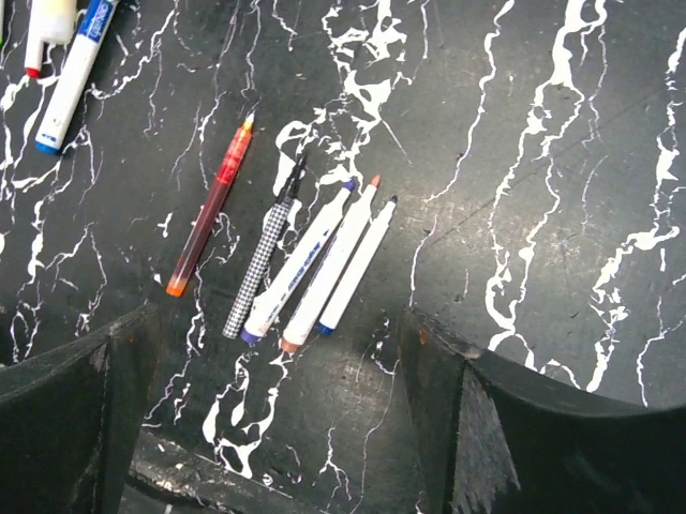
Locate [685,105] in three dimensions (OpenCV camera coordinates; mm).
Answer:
(171, -76, 248)

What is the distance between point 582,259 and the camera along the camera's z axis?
0.828 feet

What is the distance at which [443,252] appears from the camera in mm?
263

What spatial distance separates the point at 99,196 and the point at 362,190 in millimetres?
177

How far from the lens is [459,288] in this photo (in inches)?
10.28

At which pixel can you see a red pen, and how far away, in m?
(210, 209), 0.277 m

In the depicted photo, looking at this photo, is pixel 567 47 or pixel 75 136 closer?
pixel 567 47

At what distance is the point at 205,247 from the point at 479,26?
204 millimetres

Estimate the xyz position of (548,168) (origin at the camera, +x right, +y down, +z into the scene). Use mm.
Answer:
(108, -47, 257)

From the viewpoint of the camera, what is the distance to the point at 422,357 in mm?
124

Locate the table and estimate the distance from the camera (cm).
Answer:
(596, 161), 25.3 cm

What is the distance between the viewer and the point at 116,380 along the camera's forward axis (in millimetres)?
107

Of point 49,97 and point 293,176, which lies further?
point 49,97

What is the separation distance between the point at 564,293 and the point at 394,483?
0.138 m

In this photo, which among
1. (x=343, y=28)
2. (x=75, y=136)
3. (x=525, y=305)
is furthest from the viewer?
(x=75, y=136)

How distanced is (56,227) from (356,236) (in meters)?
0.208

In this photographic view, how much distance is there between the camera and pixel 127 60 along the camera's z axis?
0.300 meters

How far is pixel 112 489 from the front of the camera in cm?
10.5

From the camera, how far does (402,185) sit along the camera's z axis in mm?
268
